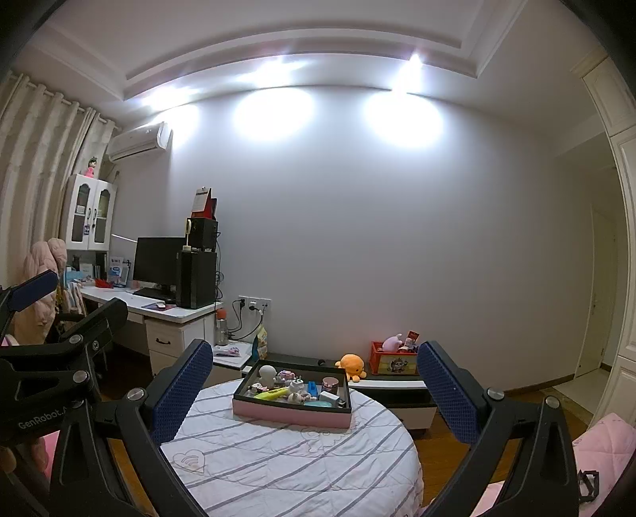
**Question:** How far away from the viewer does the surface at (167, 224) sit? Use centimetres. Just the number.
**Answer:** 177.2

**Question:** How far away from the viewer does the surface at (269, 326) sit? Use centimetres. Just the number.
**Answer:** 169.4

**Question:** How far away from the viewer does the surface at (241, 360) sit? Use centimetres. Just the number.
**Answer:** 140.3

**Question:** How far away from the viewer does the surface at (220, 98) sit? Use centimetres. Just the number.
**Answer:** 170.9

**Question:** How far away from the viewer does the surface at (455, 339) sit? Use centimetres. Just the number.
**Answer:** 156.8

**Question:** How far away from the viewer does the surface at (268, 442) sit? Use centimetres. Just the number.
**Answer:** 41.3

